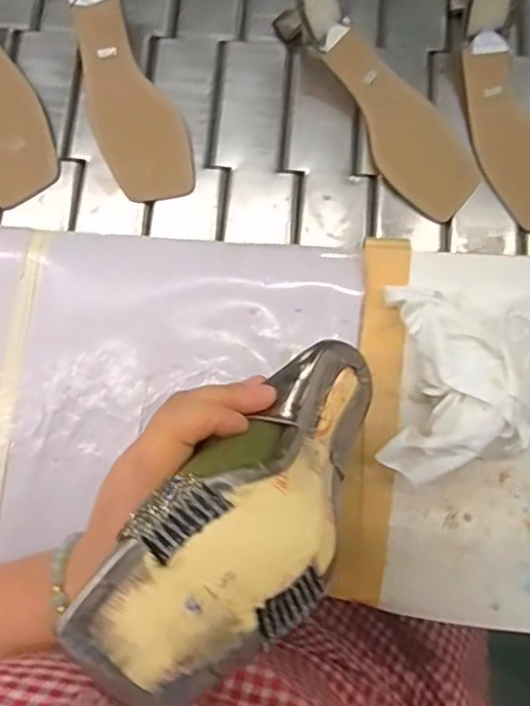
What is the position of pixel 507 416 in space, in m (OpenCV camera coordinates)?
(0.147, 0.038, 0.351)

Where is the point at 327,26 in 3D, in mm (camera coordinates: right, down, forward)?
(51, -269, 461)

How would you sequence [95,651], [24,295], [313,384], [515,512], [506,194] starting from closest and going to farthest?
[95,651] → [313,384] → [515,512] → [24,295] → [506,194]

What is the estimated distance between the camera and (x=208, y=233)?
0.487 metres

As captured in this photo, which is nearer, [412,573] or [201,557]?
[201,557]

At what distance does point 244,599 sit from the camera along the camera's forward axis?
248mm

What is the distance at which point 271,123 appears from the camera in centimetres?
50.4

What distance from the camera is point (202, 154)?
0.501m

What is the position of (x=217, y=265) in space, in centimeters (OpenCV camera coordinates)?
(-3.7, -6.9, 45.2)

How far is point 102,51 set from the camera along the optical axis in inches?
19.11

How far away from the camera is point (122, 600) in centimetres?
23.1

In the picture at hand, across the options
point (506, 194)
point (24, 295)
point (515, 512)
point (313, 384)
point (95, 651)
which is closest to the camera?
point (95, 651)

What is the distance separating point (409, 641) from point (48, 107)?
57.1 cm

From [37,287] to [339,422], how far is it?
0.837ft

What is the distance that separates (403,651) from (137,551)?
0.371 meters

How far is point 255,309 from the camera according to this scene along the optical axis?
1.414ft

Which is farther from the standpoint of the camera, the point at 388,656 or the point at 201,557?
the point at 388,656

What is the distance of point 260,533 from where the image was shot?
0.827ft

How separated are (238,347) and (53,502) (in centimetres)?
16.7

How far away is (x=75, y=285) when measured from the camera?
1.447 ft

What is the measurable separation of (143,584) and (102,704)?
4.9 cm

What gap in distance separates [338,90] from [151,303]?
10.08 inches

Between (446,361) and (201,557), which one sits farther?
(446,361)
